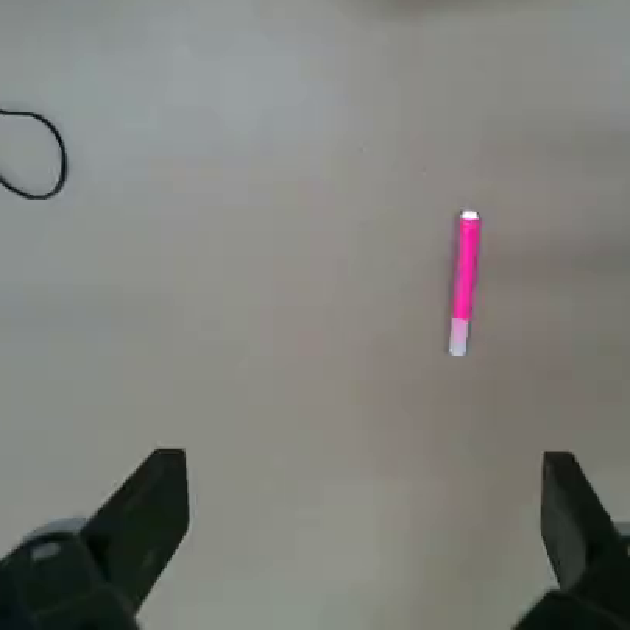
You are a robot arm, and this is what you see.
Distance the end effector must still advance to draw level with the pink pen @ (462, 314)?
Approximately 38.7 cm
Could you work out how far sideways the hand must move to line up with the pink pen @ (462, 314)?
Right 5.7 cm
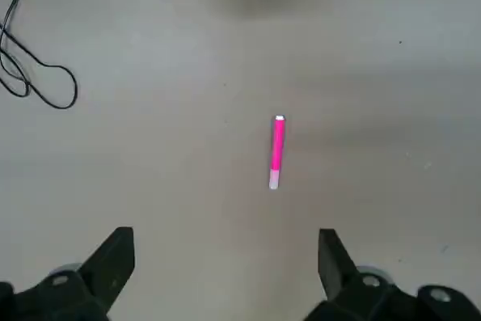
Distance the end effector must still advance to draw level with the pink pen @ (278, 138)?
Approximately 39.4 cm
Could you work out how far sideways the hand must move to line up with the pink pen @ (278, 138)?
Right 6.0 cm
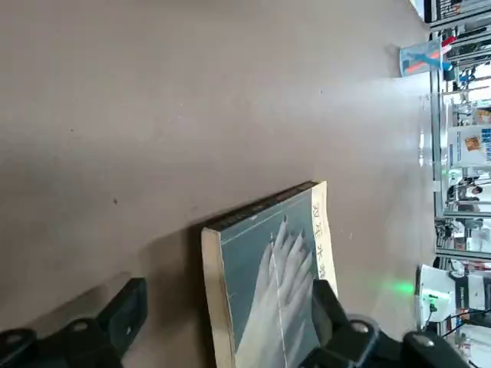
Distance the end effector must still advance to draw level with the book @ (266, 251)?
Approximately 6.0 cm
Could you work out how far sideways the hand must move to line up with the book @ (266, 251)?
Right 2.1 cm
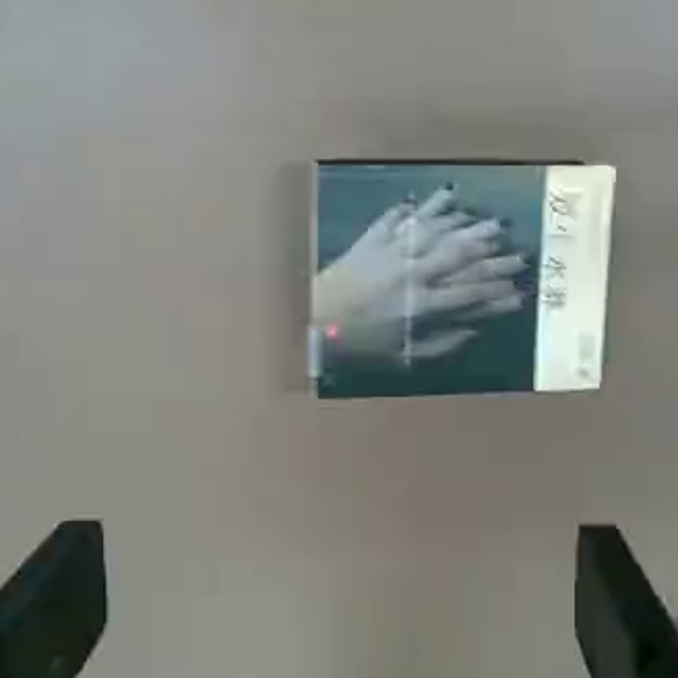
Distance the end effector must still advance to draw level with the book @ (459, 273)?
Approximately 40.4 cm
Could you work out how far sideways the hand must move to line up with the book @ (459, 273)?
Right 5.1 cm
